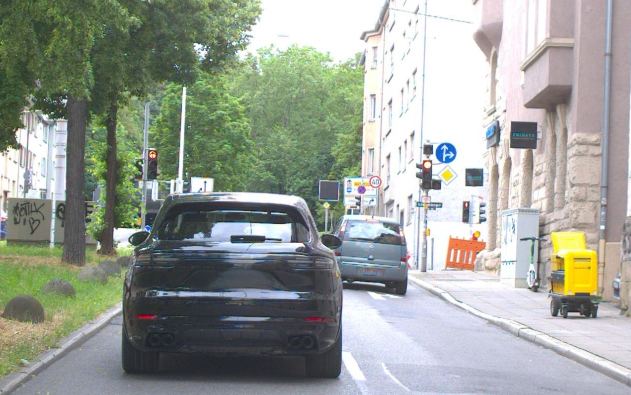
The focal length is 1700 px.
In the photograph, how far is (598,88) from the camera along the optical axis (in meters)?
35.0

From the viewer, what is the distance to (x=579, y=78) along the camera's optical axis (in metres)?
35.7

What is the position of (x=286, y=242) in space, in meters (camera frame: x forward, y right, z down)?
(14.54, -0.25, 0.38)

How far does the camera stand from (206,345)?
14.4m

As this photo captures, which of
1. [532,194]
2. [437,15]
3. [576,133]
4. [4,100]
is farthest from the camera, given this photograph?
[437,15]

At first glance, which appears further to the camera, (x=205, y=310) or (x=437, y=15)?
(x=437, y=15)

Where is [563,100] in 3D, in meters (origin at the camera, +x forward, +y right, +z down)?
(37.41, 5.43, -2.10)

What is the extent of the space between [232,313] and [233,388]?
0.65 meters

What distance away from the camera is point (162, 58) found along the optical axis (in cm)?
3919

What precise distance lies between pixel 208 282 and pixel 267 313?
62 centimetres

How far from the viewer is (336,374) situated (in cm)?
1499

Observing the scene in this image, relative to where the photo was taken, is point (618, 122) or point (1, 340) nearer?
point (1, 340)

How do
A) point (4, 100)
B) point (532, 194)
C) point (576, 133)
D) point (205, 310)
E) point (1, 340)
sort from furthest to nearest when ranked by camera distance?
point (532, 194)
point (576, 133)
point (4, 100)
point (1, 340)
point (205, 310)

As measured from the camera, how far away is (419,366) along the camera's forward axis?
17655 millimetres

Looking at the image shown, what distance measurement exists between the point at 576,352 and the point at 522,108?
2423 centimetres

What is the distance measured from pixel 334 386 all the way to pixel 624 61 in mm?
21259

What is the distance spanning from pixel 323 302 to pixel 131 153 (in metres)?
27.4

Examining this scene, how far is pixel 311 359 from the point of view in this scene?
15033 mm

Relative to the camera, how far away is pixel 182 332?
47.1 ft

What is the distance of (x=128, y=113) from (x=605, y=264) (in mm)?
15807

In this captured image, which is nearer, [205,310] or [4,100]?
[205,310]

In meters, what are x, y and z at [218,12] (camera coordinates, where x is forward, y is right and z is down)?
(32.72, -1.86, -3.52)

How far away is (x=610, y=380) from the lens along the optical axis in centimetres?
1859
